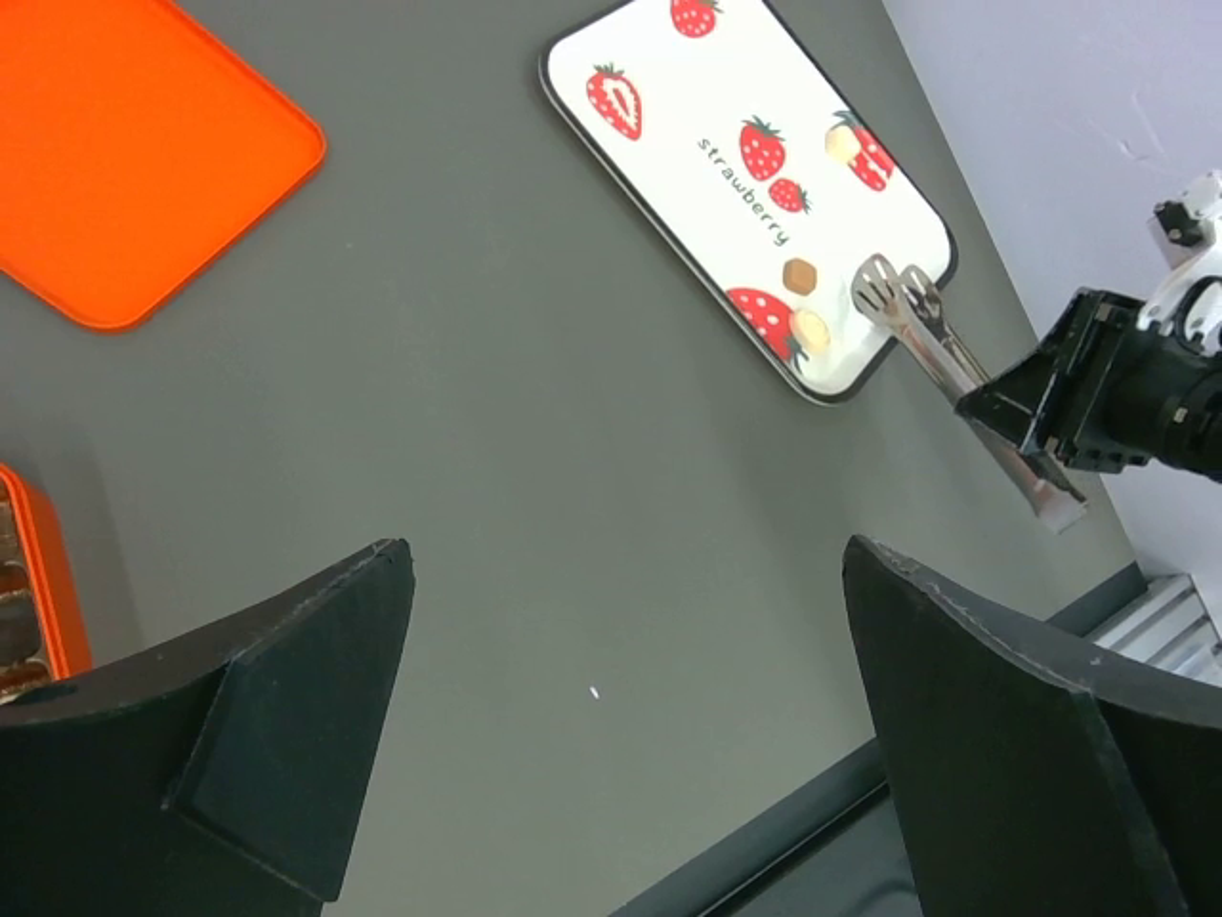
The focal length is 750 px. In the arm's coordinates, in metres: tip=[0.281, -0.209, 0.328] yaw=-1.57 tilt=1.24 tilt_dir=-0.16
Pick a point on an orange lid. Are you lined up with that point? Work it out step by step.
Orange lid: pixel (146, 144)
Going straight down, the gripper lands at: (401, 656)
Offset right in the picture ≈ -0.173 m
Offset up in the picture ≈ 0.279 m
Picture right, in the arm's axes = (cos(yaw), sin(yaw)) = (cos(-1.57), sin(-1.57)) = (0.001, -1.000)
Picture up, in the arm's axes = (-sin(yaw), cos(yaw)) = (1.000, 0.001)
Move = offset right × picture right + offset up × picture up = -0.173 × (0.001, -1.000) + 0.279 × (1.000, 0.001) = (0.279, 0.173) m
New position = tip + move = (0.281, -0.209) + (0.279, 0.173) = (0.560, -0.036) m
Distance to move = √(0.279² + 0.173²) = 0.328 m
Lined up (within 0.02 m)? 0.328 ≥ 0.02, so no
